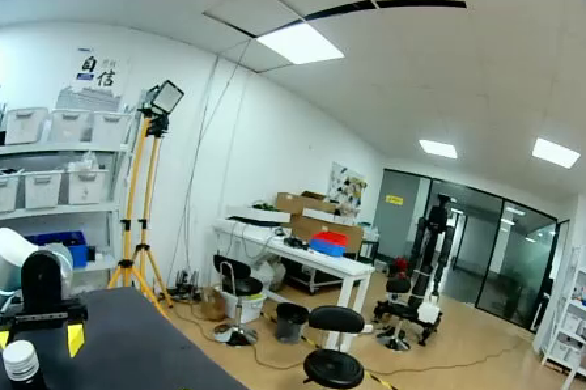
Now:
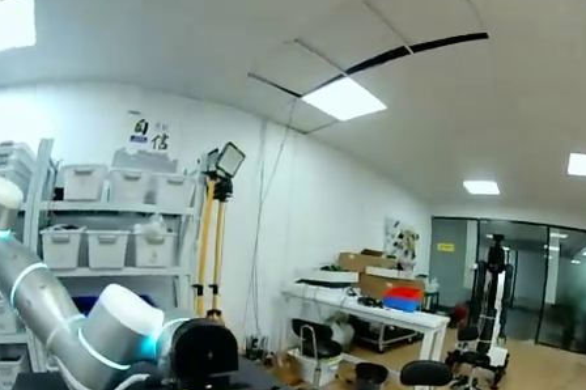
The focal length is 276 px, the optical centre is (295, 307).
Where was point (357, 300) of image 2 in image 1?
[283, 240]
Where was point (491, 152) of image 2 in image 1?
[453, 116]
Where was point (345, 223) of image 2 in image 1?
[288, 163]
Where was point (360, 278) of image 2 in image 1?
[293, 219]
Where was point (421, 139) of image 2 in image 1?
[380, 91]
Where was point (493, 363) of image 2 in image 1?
[422, 318]
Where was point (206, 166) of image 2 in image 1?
[141, 104]
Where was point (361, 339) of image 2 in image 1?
[292, 279]
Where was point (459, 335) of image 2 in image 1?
[389, 286]
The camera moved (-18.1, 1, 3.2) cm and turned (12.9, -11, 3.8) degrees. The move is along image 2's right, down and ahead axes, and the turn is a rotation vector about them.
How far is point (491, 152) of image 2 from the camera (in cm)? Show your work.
In image 1: (453, 116)
Lens distortion: too large to triangulate
Depth: about 212.1 cm
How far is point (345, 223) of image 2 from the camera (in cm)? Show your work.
In image 1: (288, 163)
Lens distortion: too large to triangulate
Depth: about 320.8 cm
